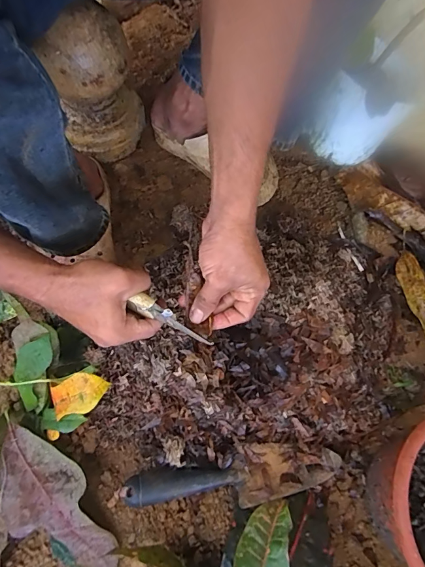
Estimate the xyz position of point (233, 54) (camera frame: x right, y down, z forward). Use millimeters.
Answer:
(17, -179, 289)

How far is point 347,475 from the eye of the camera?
0.482m

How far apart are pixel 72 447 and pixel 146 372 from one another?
14.3cm

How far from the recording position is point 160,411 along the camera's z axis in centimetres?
46.1

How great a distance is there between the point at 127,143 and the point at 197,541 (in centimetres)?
56.7

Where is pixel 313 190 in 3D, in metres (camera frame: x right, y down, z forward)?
(0.167, -0.153, 0.612)

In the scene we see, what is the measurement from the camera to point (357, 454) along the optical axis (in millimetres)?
489

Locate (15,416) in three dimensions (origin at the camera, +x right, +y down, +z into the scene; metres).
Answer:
(-0.255, 0.172, 0.479)

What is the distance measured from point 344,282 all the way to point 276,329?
143mm

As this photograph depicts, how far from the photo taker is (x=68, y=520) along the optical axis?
1.393ft

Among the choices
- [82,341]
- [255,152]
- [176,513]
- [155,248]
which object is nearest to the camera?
[255,152]

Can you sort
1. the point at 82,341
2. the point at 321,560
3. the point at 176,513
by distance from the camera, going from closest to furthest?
the point at 321,560 → the point at 176,513 → the point at 82,341

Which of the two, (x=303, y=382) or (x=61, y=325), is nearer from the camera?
(x=303, y=382)

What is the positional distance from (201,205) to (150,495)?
0.413 meters

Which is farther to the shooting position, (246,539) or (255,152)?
(246,539)

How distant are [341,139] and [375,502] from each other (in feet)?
1.535

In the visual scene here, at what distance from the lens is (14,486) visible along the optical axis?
1.377 feet

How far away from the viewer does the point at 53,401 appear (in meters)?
0.444

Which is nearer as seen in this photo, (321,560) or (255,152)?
(255,152)

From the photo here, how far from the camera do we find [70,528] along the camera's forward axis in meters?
0.425

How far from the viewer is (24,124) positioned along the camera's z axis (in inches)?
11.55

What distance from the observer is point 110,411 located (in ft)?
1.541

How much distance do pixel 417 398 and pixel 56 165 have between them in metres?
0.554
